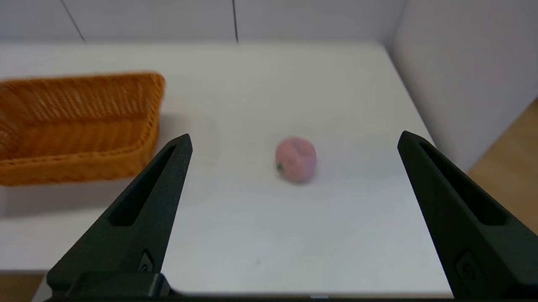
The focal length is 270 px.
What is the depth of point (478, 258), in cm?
7.3
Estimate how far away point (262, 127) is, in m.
0.518
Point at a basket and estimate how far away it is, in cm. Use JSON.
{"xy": [79, 122], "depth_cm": 50.0}
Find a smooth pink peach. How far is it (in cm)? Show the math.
Location: (296, 151)
Edge pixels: (275, 159), (316, 159)
Span in pixels = 316 − 275 = 41 px
True span ≈ 6.8 cm
Distance = focal length × true span ÷ span in pixels = 270 × 6.8 ÷ 41 = 44.8 cm
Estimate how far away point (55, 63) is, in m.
0.628
